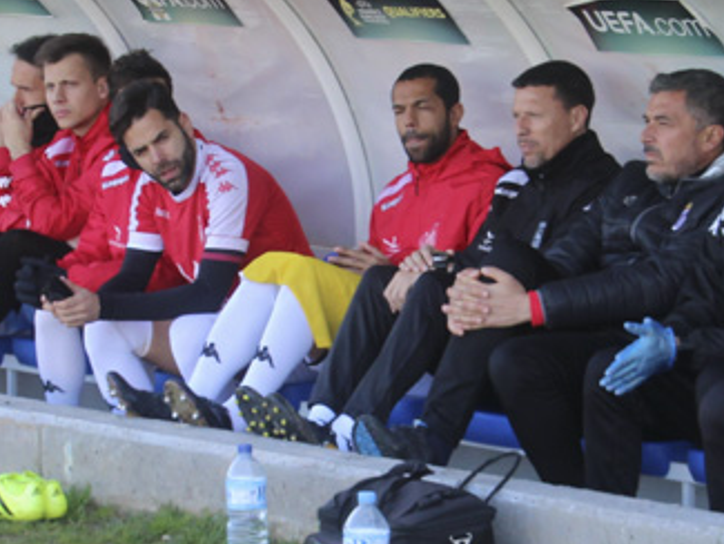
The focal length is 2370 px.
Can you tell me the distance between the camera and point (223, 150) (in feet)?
25.9

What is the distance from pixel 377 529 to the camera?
18.0 feet

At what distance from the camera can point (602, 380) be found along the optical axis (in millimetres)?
6222

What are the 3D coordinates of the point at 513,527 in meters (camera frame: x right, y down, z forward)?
(0.37, 0.62, 5.82)

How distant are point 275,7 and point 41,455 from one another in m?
2.04

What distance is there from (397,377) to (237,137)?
2.18 meters

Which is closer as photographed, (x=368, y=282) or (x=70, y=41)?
(x=368, y=282)

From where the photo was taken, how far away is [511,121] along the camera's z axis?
7.85 metres

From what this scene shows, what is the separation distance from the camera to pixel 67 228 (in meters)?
8.51

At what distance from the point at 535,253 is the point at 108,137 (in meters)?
2.16

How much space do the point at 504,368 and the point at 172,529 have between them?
99cm

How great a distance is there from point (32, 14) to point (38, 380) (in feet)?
4.66

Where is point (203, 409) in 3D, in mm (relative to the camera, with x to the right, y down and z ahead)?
(-481, 416, 7203)

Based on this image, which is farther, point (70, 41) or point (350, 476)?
point (70, 41)

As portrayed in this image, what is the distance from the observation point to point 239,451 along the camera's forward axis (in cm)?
611

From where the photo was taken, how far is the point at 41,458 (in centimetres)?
691

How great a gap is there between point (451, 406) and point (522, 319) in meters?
0.32

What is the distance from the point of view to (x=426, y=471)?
5907 millimetres

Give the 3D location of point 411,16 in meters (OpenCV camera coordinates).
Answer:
(0.16, -0.84, 7.81)

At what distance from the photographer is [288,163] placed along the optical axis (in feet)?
28.3
